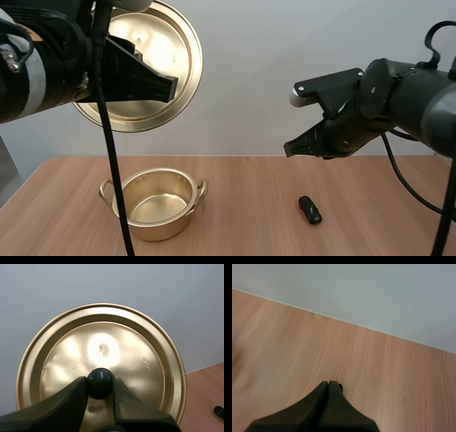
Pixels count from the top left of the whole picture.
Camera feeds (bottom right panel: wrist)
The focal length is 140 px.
Input: For this image, determine the depth of the spot at pixel [316, 308].
Output: Approximately 36.4 centimeters.
Input: How far is the spot at pixel [293, 343] from me, looking through this camera?
Output: About 33.1 centimeters from the camera.
Input: From the camera's viewpoint, is the spot at pixel [351, 340] closer in than the spot at pixel [316, 400]? Write 1 for yes and 0 for no.
Output: 0
